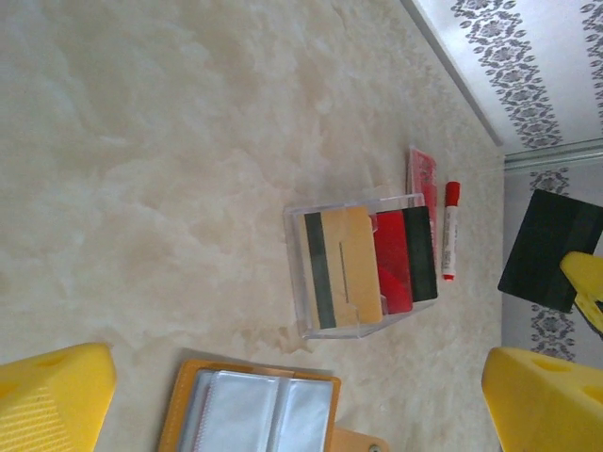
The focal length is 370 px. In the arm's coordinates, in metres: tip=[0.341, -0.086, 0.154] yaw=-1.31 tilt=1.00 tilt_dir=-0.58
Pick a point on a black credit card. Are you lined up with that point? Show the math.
Black credit card: at (421, 254)
Going straight down, the gripper lands at: (89, 321)
Offset right in the picture ~ 0.242 m
Offset up in the picture ~ 0.045 m
Picture right, in the arm's axes = (cos(yaw), sin(yaw)) = (cos(-1.31), sin(-1.31)) = (0.258, -0.966)
Picture up, in the arm's axes = (-sin(yaw), cos(yaw)) = (0.966, 0.258)
Move = offset right * picture right + offset up * picture up = 0.242 * (0.258, -0.966) + 0.045 * (0.966, 0.258) = (0.106, -0.222) m
Target = tip + move = (0.341, -0.086) + (0.106, -0.222) = (0.447, -0.308) m
Length of the move = sqrt(0.106**2 + (-0.222)**2) = 0.246 m
Lined up (within 0.02 m)? 0.246 >= 0.02, so no
